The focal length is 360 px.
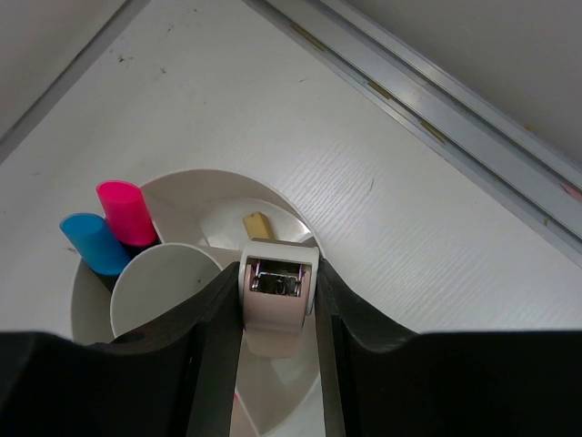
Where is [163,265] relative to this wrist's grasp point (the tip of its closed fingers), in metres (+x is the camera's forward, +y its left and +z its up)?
(0.033, 0.060, -0.003)

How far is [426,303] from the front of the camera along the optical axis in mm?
260

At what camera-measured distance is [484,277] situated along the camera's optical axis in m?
0.26

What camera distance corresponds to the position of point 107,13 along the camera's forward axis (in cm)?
34.3

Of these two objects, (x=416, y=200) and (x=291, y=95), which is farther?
(x=291, y=95)

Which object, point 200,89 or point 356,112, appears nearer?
point 356,112

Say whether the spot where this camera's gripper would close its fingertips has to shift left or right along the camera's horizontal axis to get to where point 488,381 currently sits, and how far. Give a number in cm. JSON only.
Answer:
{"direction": "right", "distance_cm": 2.2}

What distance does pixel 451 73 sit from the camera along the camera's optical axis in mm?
299

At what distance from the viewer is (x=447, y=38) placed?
283mm

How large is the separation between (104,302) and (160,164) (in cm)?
13.2

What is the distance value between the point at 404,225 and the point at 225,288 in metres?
0.19

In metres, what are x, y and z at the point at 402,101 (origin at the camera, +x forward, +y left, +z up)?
(0.294, -0.090, 0.098)

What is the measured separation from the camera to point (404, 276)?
0.871 feet

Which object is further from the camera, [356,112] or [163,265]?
[356,112]

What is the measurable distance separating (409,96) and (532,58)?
0.280 feet

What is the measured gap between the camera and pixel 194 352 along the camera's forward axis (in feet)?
0.13

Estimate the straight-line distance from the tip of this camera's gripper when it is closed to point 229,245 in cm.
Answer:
12.4

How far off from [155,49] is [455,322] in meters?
0.34

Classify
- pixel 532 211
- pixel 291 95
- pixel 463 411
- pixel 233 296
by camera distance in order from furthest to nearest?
pixel 291 95
pixel 532 211
pixel 233 296
pixel 463 411

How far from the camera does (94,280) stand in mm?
214

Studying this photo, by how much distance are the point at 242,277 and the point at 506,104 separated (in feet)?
0.89

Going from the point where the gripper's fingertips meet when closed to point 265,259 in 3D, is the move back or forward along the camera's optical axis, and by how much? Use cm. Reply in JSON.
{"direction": "back", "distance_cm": 2.4}

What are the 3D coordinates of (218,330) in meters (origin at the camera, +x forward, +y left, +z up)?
(0.077, 0.016, -0.024)

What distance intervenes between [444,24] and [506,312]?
0.728ft

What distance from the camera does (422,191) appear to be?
0.27 m

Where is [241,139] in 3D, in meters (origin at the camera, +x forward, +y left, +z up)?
(0.300, 0.043, 0.068)

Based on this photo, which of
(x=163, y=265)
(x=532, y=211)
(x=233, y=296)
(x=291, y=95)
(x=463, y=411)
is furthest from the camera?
(x=291, y=95)
